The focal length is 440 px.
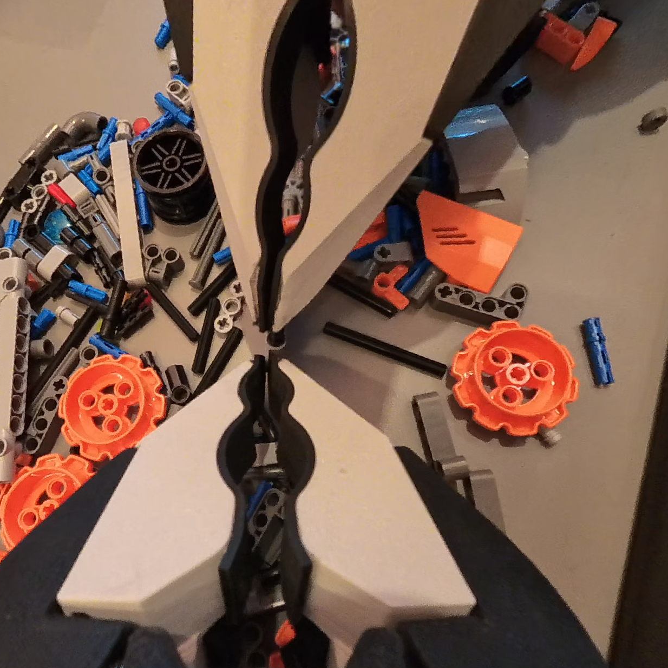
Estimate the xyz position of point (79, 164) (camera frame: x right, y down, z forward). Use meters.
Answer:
(-0.114, -0.073, 0.193)

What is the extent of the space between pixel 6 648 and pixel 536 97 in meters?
0.250

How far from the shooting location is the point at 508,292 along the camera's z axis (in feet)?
0.566

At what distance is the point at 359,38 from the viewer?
0.335 ft

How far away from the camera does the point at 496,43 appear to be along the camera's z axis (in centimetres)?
9.9

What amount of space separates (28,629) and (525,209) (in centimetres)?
20.5

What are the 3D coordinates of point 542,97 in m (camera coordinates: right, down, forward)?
(0.083, -0.093, 0.216)

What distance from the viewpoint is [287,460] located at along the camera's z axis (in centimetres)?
10.4

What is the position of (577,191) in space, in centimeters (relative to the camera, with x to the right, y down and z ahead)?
(9.2, -5.1, 19.9)

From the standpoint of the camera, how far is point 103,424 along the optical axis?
143 mm

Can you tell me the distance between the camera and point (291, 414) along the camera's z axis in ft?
0.334

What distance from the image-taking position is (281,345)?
6.46 inches

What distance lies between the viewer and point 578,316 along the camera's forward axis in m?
0.178

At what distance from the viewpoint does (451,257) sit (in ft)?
0.565
